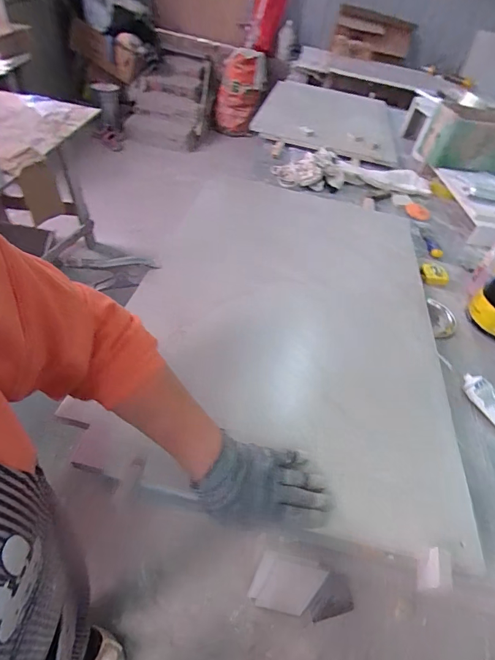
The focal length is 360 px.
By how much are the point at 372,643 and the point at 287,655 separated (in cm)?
26.0

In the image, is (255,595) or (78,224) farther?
(78,224)

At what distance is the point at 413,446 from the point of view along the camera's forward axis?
54.1cm

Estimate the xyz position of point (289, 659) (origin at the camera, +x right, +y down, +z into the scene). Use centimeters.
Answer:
(11.8, 92.5, 102.1)

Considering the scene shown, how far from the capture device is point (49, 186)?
124.7 centimetres

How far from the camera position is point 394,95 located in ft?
7.403

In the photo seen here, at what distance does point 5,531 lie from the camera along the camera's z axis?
0.239 metres

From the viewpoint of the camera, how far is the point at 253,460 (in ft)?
1.430

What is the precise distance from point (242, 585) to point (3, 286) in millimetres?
1187

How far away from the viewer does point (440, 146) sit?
1305mm

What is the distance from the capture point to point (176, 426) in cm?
40.1

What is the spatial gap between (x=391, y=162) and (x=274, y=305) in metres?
1.030

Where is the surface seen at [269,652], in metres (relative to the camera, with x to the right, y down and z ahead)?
(0.061, 0.913, 1.026)

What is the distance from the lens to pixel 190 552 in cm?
114.1

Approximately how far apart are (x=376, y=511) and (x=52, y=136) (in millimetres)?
1589

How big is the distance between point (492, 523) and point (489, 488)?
5.6 cm

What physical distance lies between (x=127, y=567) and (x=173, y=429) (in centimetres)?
97.2

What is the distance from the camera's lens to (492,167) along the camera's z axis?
49.98 inches

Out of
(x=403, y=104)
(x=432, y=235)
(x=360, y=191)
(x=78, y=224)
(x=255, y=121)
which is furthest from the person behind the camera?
(x=403, y=104)

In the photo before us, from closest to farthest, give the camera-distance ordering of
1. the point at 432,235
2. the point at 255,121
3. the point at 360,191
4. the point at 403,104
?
the point at 432,235 < the point at 360,191 < the point at 255,121 < the point at 403,104

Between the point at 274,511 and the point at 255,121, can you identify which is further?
the point at 255,121

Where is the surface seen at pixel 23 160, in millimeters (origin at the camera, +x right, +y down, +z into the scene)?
(-725, -550, 1176)

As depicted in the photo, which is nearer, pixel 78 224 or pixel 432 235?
pixel 432 235
